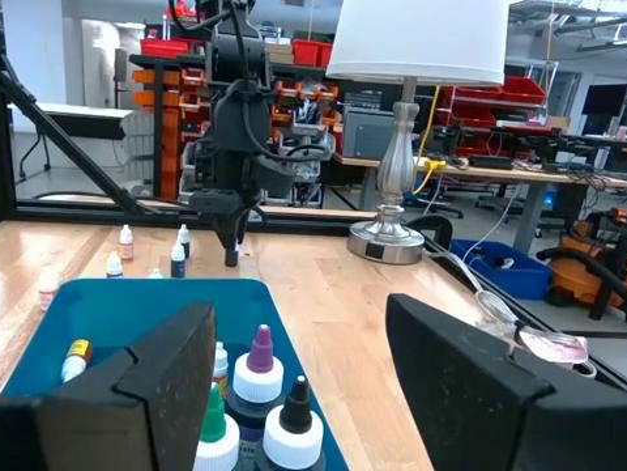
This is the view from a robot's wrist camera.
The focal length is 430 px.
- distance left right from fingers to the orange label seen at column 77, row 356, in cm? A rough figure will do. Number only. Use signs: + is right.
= -17
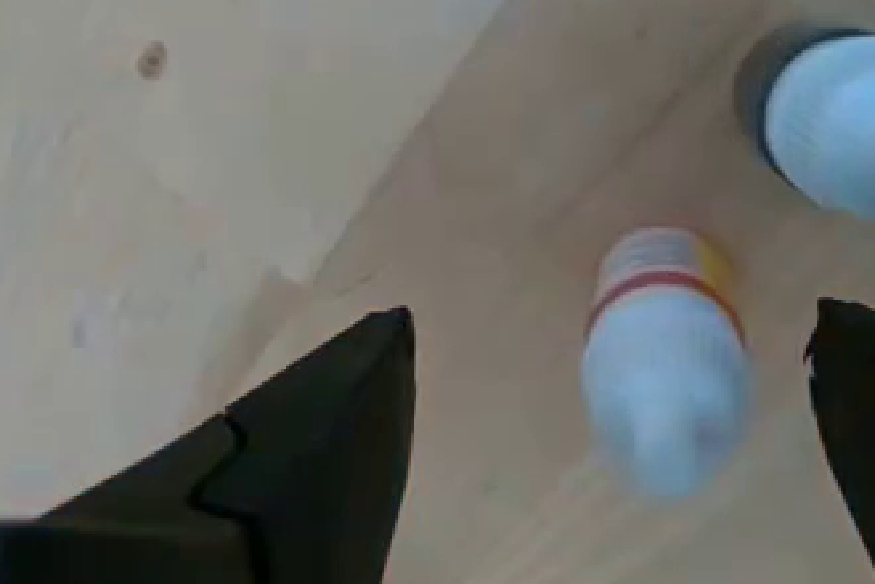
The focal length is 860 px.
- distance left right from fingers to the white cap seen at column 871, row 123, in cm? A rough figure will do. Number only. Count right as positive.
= 2
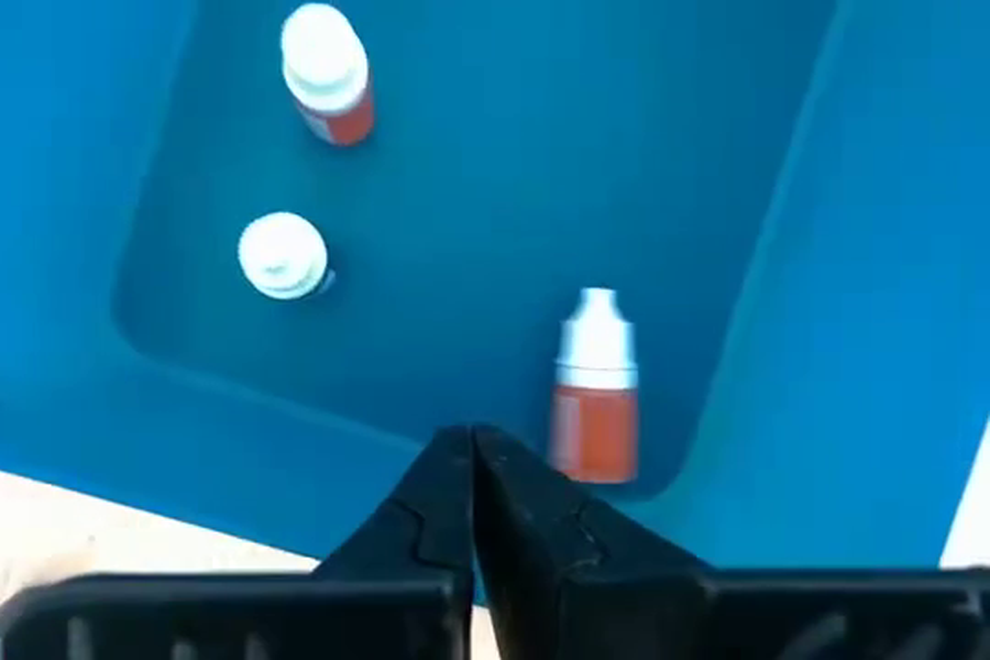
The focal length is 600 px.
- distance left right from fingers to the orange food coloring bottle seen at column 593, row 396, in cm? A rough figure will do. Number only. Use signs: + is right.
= 4
